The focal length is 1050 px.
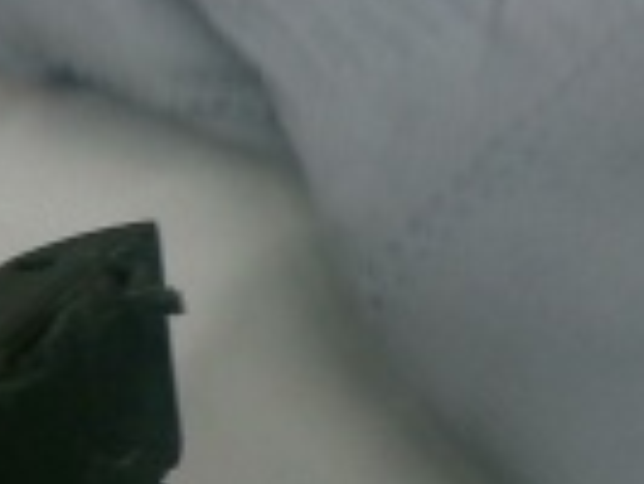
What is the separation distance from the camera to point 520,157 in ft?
0.448

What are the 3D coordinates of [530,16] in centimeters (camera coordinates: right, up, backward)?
(2.9, 3.1, -14.3)

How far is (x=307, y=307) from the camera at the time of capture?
0.517ft

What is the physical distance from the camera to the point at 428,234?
0.133 m

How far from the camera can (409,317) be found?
0.131m

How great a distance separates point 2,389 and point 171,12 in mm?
86

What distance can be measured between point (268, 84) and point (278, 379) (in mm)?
42

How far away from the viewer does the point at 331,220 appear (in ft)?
0.445

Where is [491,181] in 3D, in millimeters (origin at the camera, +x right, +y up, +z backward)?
(22, 8, -135)

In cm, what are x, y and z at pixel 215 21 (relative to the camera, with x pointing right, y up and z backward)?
(-1.3, 2.9, -14.3)

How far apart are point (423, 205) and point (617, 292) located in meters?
0.028

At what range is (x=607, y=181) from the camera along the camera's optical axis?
0.136 metres

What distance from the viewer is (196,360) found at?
0.517ft

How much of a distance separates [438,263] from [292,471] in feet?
0.120

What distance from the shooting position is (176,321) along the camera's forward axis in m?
0.161

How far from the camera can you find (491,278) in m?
0.132

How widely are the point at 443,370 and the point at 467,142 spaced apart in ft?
0.098
